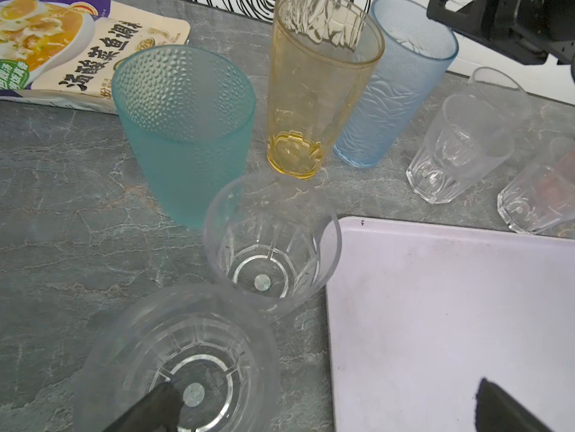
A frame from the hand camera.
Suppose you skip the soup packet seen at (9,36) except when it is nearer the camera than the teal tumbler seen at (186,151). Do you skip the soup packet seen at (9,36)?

yes

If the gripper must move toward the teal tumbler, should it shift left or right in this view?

left

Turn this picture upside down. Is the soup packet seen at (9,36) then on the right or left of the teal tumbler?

right

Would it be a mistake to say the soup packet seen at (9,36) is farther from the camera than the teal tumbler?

no

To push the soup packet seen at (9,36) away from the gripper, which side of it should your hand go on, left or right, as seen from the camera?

right

